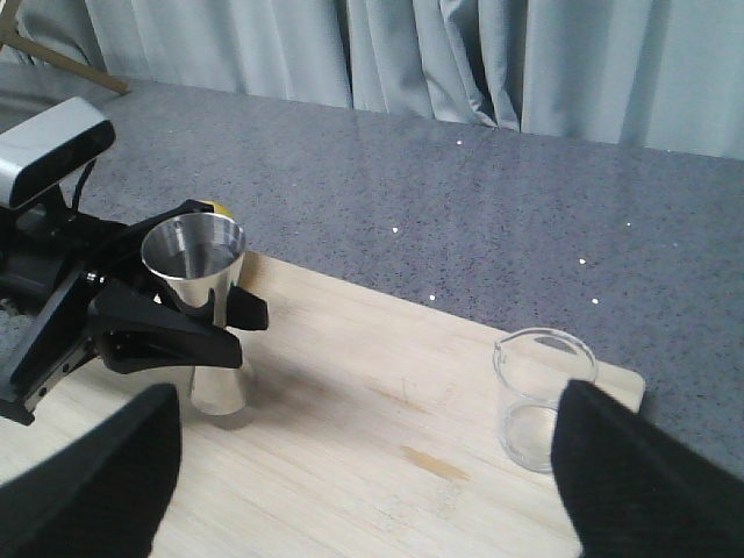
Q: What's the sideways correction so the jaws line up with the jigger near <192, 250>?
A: The side-to-side move that centers the gripper on the jigger near <192, 250> is 9.0cm to the left.
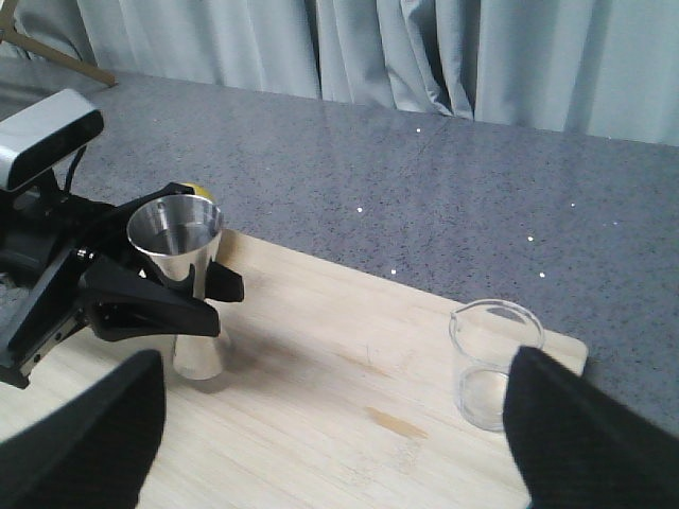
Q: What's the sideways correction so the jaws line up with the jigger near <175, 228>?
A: The side-to-side move that centers the gripper on the jigger near <175, 228> is 9.0cm to the left.
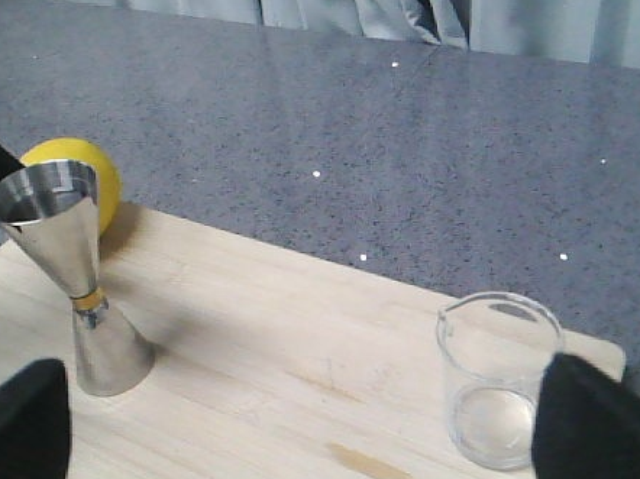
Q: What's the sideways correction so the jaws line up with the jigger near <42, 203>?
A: The side-to-side move that centers the gripper on the jigger near <42, 203> is 11.8cm to the left.
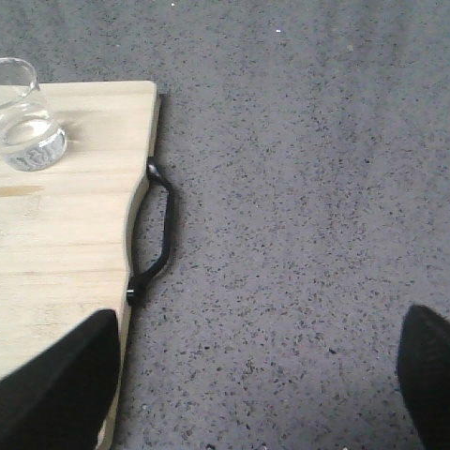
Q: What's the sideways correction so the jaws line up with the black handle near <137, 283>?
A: The side-to-side move that centers the gripper on the black handle near <137, 283> is 7.7cm to the left.
